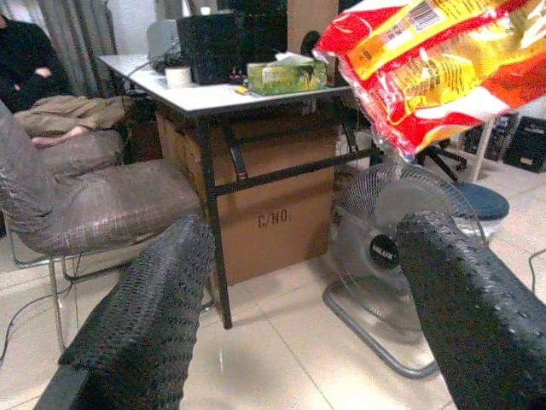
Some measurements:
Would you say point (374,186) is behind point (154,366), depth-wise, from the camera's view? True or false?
True.
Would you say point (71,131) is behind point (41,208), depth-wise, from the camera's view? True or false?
True.
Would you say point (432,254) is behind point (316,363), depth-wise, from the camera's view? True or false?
False.
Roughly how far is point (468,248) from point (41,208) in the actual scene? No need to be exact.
103 cm.
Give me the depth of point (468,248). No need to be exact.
8 cm.
